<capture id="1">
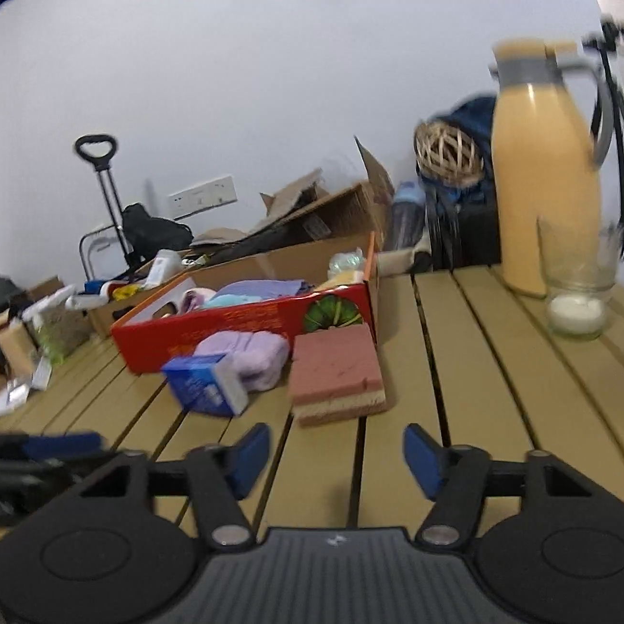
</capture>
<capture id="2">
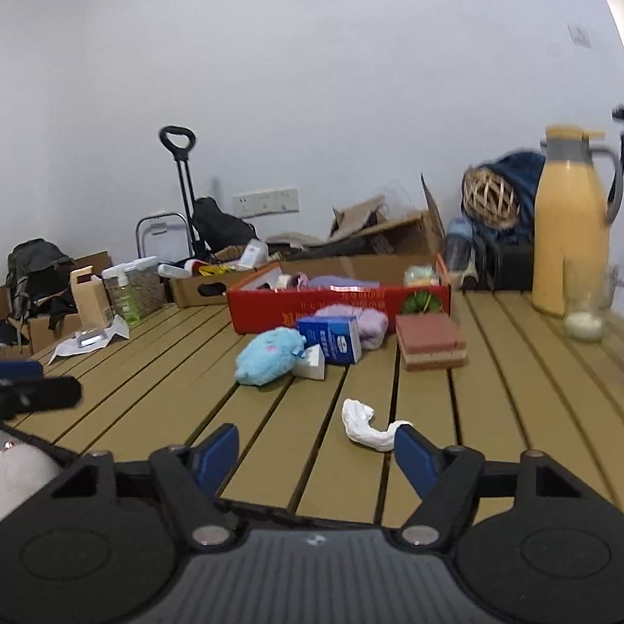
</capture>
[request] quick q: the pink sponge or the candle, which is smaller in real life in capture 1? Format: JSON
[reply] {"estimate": "candle"}
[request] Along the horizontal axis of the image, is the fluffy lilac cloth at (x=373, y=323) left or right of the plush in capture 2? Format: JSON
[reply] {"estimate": "right"}
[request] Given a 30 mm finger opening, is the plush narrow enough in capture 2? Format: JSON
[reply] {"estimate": false}
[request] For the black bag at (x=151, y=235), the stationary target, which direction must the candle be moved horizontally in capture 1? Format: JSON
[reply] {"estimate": "left"}
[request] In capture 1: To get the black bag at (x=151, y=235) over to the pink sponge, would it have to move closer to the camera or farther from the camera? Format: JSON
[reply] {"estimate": "closer"}
